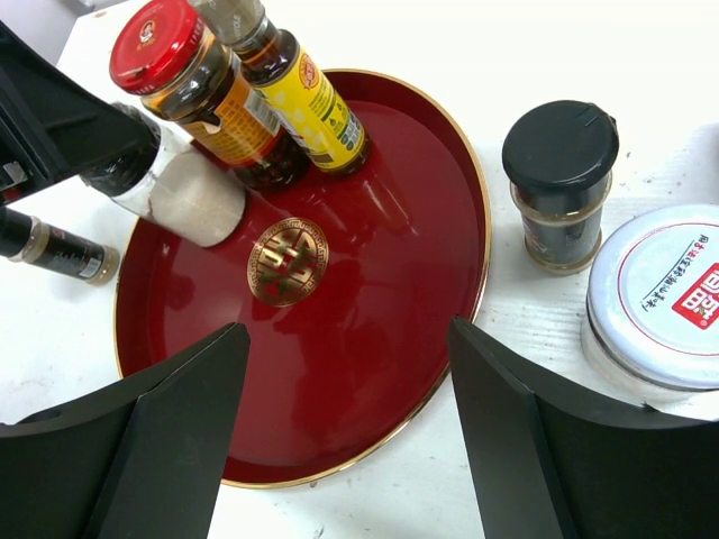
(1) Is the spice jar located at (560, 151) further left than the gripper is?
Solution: No
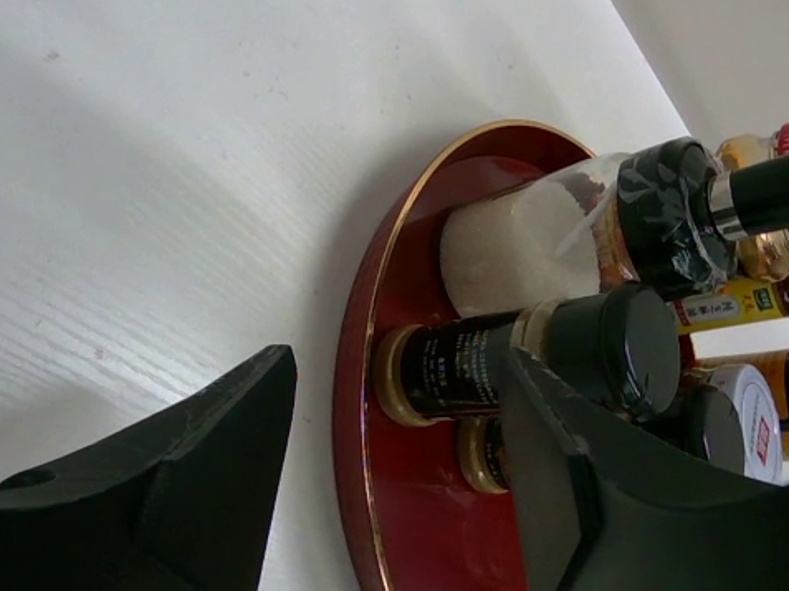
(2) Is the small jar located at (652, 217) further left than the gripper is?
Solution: No
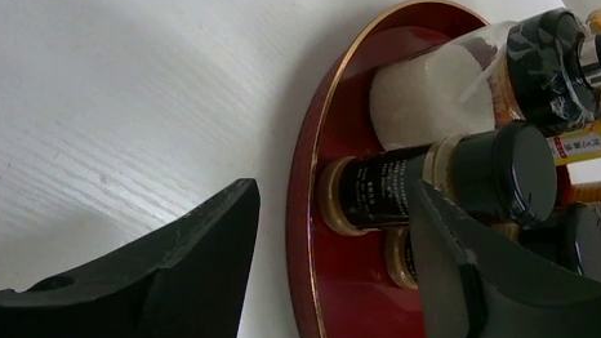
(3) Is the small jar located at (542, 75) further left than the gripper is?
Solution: No
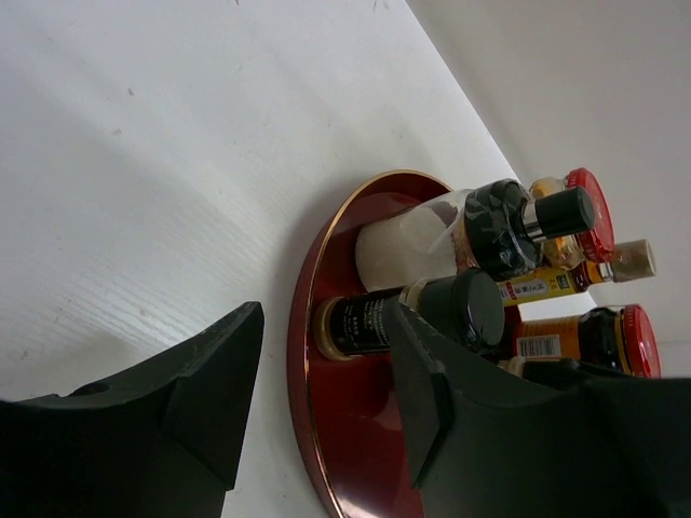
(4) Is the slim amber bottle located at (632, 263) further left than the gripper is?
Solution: No
